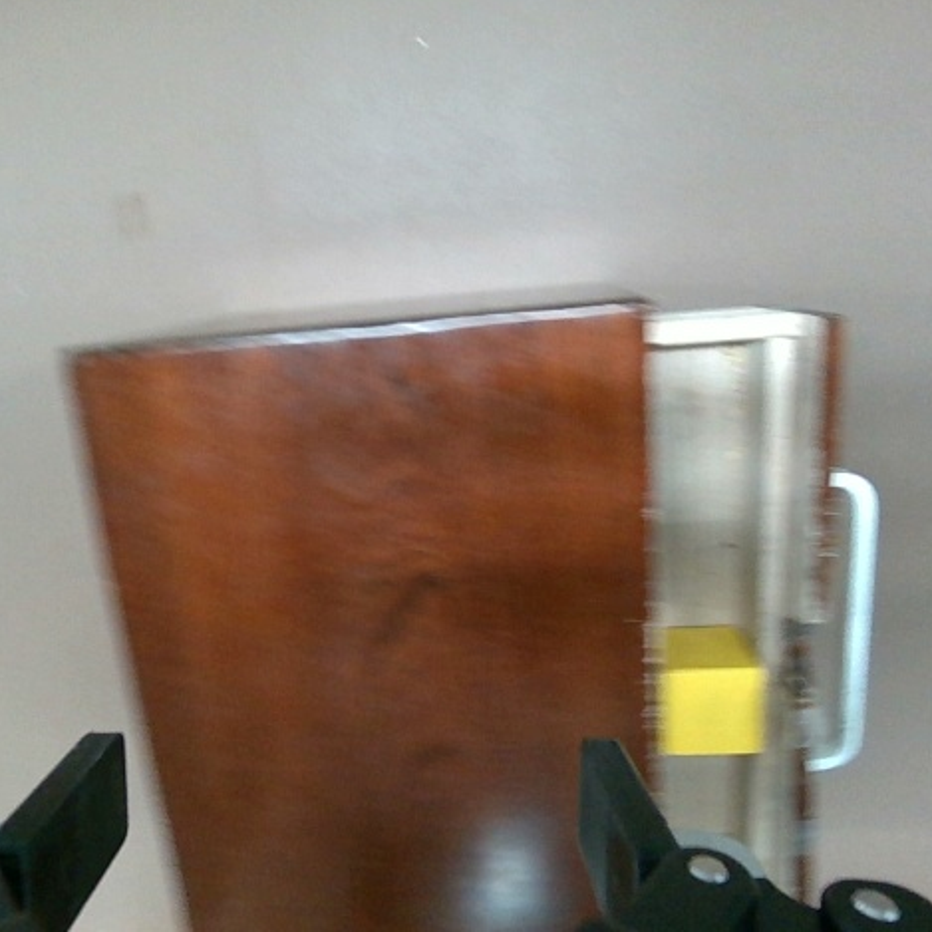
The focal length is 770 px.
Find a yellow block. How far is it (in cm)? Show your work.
Pixel: (712, 692)
Opposite edges: (712, 626), (712, 756)
Apparent size = 756 − 626 = 130 px
Real size ≈ 6.5 cm
Depth = focal length × real size / apparent size = 770 × 6.5 / 130 = 38.5 cm
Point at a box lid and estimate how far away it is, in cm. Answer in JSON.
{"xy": [378, 617], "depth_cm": 35.6}
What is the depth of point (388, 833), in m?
0.386
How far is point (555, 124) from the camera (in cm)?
48.4
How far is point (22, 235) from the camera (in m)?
0.555
